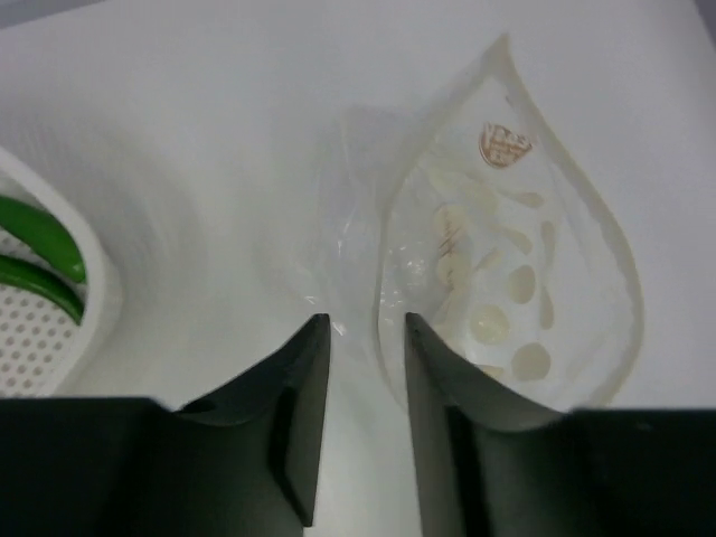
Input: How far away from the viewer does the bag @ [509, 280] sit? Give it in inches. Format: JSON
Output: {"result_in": 14.5}
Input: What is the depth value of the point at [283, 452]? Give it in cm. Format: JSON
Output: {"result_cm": 7.3}
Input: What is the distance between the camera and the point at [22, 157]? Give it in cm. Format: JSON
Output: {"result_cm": 36.1}
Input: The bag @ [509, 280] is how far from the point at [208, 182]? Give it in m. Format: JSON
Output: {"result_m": 0.268}
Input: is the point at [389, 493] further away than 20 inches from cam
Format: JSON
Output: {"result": false}
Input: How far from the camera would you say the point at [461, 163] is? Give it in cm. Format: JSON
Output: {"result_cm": 38.2}
